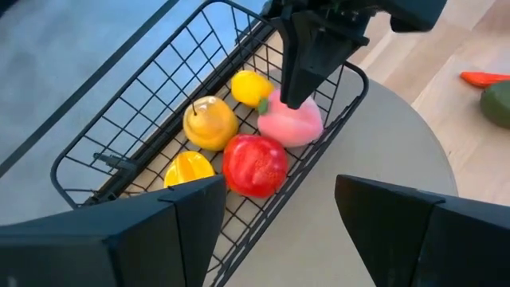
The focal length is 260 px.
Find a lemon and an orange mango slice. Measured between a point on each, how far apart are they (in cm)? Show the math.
Lemon: at (249, 86), depth ≈ 36.2 cm
Orange mango slice: at (190, 169), depth ≈ 34.1 cm
Offset in the image plane ≈ 13.8 cm
Depth offset = 36.2 - 34.1 = 2.1 cm
Total distance = √(offset in the image plane² + depth offset²) = √(13.8² + 2.1²) = 14.0 cm
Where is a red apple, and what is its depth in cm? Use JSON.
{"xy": [254, 163], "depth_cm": 30.4}
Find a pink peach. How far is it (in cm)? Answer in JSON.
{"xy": [291, 120], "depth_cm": 31.2}
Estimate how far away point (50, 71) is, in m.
1.639
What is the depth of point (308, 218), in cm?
33.6
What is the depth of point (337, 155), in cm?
35.7
